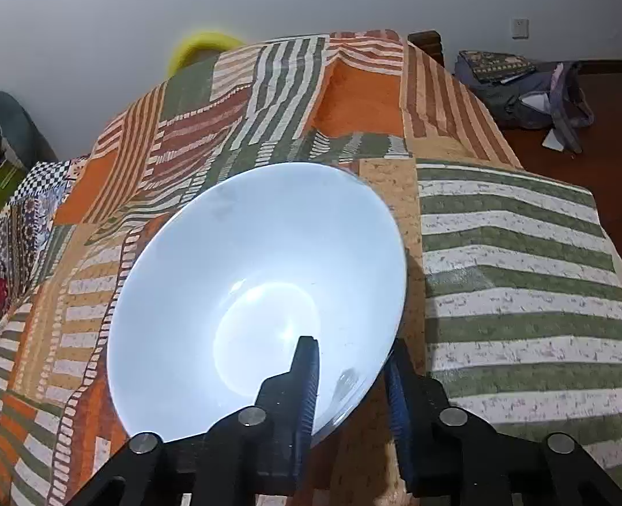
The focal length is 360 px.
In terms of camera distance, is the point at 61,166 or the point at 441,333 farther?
the point at 61,166

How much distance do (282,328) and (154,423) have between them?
7.8 centimetres

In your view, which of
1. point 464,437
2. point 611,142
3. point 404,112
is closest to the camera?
point 464,437

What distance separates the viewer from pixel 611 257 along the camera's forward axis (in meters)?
0.159

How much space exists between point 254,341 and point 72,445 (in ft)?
0.508

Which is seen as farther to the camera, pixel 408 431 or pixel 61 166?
pixel 61 166

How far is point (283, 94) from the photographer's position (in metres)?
0.431

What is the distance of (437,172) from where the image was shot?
20.1cm

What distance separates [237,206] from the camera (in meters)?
0.191

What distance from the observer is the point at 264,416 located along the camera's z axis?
0.077 metres

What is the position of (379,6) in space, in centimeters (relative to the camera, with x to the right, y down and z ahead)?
(22.7, -92.2, 108.0)

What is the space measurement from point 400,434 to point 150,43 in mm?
1502

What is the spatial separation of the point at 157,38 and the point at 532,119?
4.579 feet

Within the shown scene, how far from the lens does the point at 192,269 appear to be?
0.190 meters

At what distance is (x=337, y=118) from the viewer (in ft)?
1.186

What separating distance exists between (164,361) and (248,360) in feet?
0.141

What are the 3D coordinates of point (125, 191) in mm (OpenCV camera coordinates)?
(-305, -100, 520)

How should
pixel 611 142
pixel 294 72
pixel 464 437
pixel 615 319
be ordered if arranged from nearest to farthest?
pixel 464 437 < pixel 615 319 < pixel 294 72 < pixel 611 142

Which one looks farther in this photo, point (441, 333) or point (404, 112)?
point (404, 112)

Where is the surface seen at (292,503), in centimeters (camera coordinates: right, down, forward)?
(-1.0, 10.1, 11.8)

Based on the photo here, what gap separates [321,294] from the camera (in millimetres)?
172

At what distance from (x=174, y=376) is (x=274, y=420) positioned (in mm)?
100

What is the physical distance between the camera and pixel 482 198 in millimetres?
180
